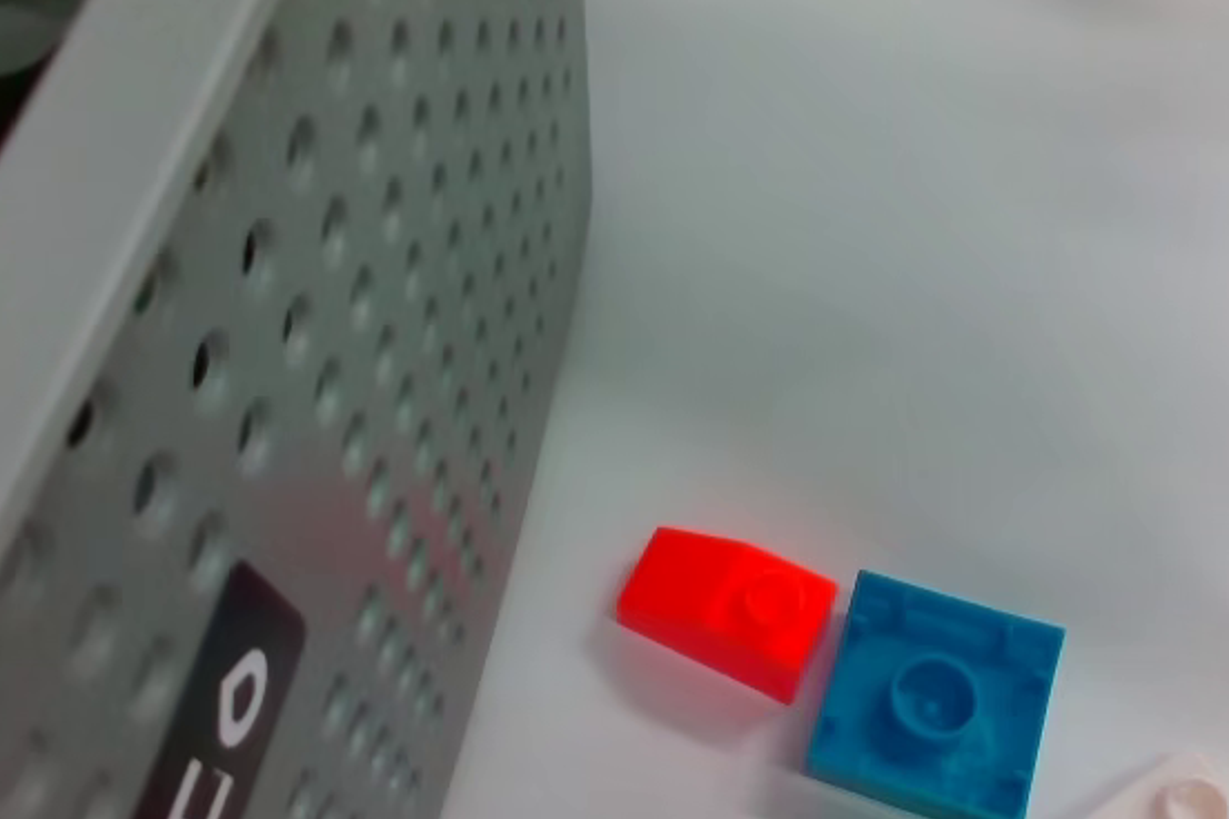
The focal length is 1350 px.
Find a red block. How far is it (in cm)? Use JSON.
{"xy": [735, 608], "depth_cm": 20.9}
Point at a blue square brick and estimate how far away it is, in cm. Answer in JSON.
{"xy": [938, 688], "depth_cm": 20.7}
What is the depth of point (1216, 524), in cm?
22.6
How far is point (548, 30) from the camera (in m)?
0.186
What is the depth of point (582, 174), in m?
0.234
